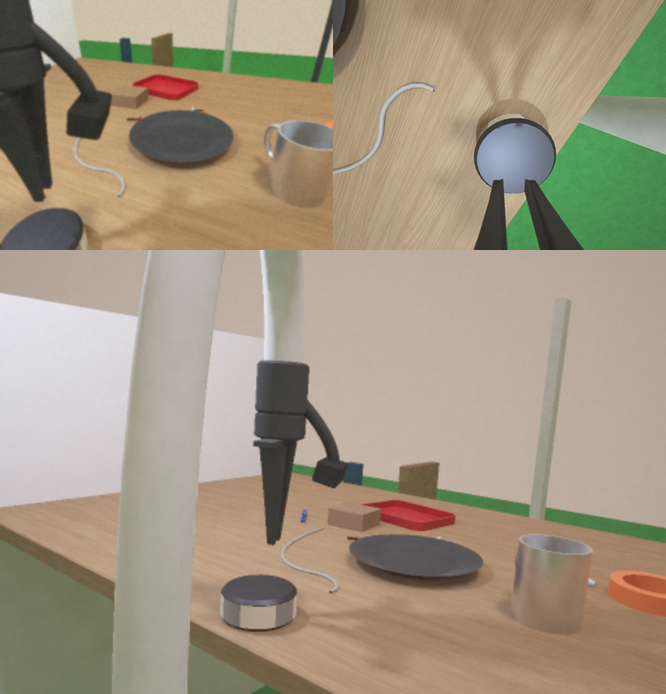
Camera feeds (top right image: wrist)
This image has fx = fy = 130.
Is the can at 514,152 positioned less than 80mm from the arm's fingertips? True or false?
True.
